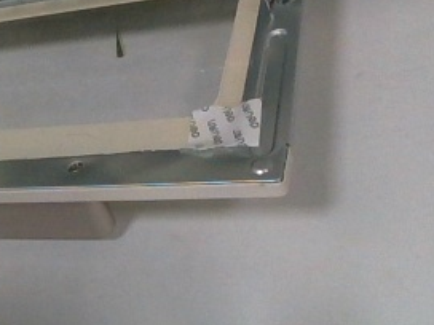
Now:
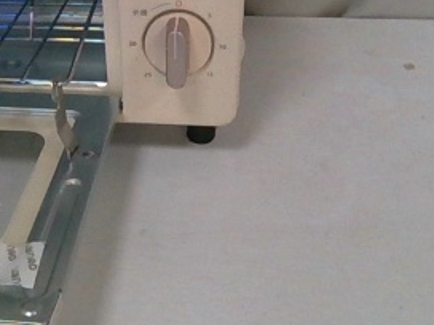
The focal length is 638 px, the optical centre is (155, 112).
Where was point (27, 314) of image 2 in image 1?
[259, 172]
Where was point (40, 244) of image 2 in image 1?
[257, 101]
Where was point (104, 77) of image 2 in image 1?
out of view
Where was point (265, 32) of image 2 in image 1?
out of view
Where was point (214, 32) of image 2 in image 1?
out of view
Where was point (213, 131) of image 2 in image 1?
out of view
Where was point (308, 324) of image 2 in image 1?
out of view
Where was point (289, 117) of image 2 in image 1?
out of view
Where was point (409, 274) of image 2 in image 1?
out of view
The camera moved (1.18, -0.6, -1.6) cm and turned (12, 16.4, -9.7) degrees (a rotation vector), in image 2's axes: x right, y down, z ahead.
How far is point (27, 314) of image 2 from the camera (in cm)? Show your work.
In image 1: (259, 172)
Lens distortion: small
Corrected for the turn = (259, 172) rotated by (-12, -16.4, 9.7) degrees = (52, 313)
Shift in x = 52 - 27 = 25 px
Pixels from centre = 52 - 155 = -103 px
Depth = (focal length · move right - pixels from centre · move ahead) / shift = (638 · 1.18 - (-103) · (-1.6)) / 25 = (752.84 - 164.8) / 25 = 588.04 / 25 = 23.5 cm
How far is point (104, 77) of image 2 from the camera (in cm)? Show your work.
In image 1: out of view, so can't triangulate
Estimated depth ≈ 36.3 cm
